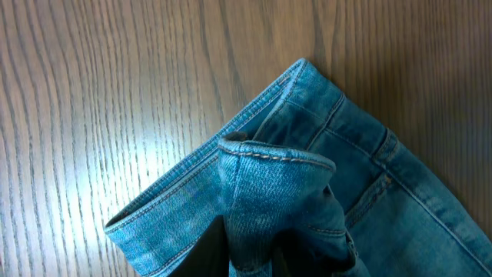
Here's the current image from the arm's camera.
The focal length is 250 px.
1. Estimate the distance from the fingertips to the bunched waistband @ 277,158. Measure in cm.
3.7 cm
